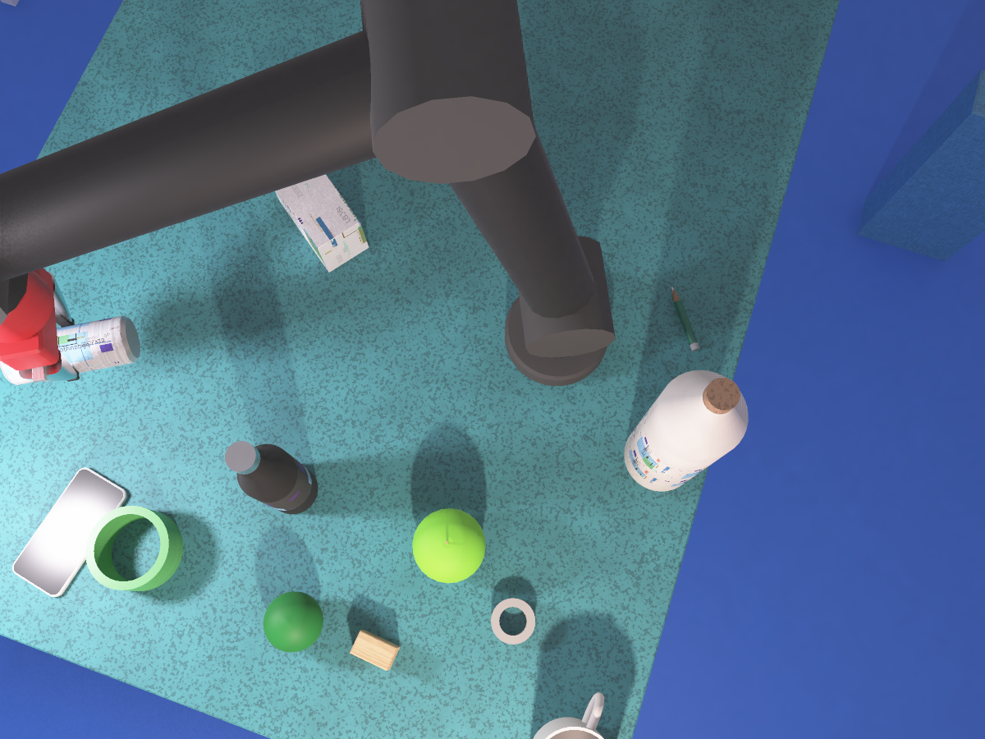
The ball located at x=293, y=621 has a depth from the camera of 0.958 m.
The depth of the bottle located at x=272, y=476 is 0.899 m.
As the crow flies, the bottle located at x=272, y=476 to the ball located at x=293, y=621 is 0.177 m.
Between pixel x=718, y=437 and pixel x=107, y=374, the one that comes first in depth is pixel x=718, y=437.
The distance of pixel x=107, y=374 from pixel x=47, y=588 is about 0.265 m.
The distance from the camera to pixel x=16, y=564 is 1.032 m.
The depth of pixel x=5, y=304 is 0.720 m.
